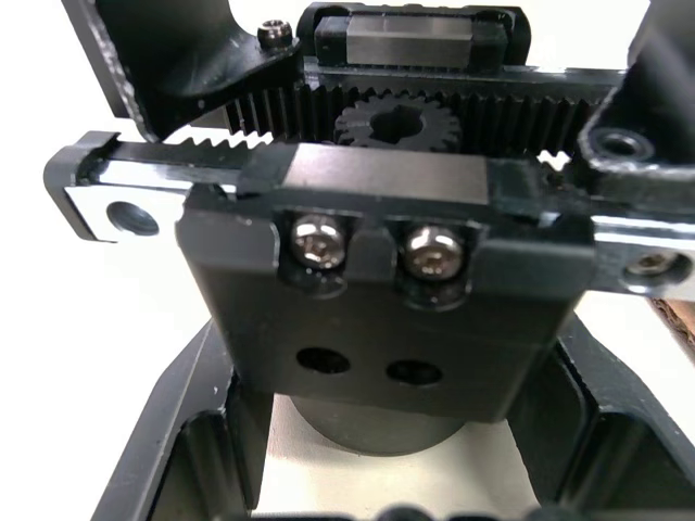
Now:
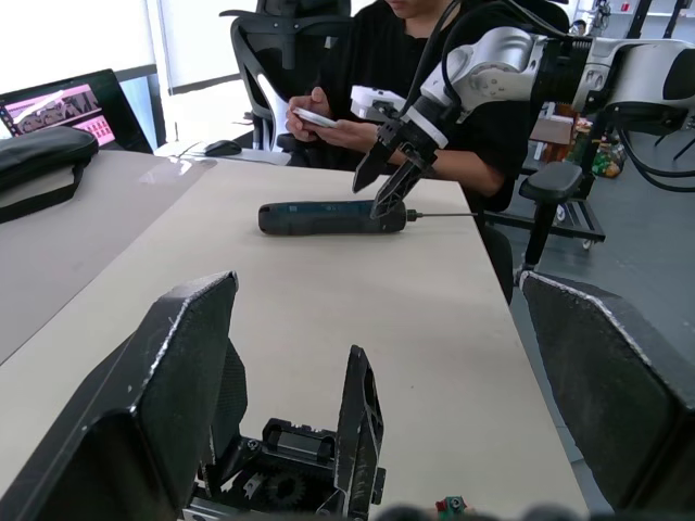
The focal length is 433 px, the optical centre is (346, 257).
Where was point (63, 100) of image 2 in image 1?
out of view
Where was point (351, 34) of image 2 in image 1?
out of view
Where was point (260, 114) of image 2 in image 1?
out of view
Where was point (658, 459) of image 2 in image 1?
on the gripper
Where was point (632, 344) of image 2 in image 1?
on the gripper
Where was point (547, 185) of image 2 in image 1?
out of view
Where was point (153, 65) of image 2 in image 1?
out of view
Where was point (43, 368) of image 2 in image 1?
out of view
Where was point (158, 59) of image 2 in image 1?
out of view
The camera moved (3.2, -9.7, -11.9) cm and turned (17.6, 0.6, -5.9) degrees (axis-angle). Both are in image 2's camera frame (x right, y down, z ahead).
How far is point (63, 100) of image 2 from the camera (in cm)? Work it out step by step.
In image 1: out of view, so can't triangulate
Depth by eye ≈ 84.3 cm
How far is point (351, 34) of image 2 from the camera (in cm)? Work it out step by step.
In image 1: out of view, so can't triangulate
Depth by eye ≈ 98.1 cm
